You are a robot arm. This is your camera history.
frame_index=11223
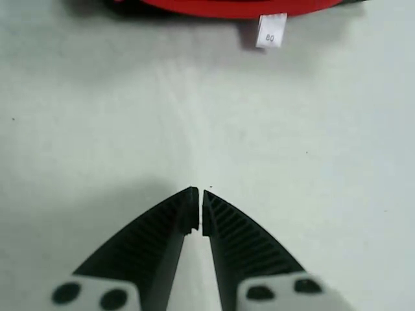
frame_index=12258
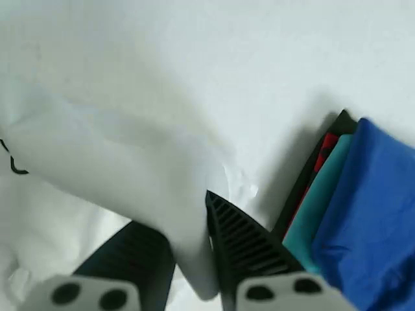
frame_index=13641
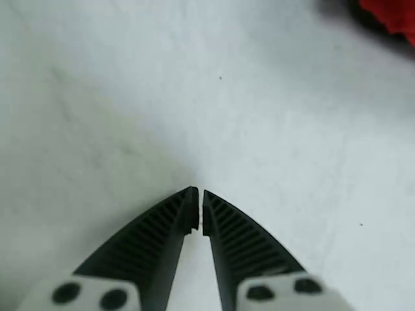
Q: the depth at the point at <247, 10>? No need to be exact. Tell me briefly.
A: About 0.13 m.
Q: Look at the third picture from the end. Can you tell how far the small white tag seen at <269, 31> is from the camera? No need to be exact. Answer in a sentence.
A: The depth is 0.15 m.
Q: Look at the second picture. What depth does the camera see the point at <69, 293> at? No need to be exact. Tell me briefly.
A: Roughly 0.07 m.
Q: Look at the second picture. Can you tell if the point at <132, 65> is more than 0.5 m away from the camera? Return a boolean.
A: False
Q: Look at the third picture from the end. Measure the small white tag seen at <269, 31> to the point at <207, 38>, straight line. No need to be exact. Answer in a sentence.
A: It's about 0.03 m.
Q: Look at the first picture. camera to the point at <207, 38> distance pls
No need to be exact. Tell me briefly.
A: Around 0.16 m.
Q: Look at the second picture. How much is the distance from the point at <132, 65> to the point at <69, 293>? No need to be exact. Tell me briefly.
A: approx 0.22 m
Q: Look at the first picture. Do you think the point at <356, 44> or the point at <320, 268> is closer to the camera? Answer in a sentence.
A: I'd say the point at <320, 268>.
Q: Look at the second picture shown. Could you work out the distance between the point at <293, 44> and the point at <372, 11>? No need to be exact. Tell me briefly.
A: Around 0.09 m, point to point.
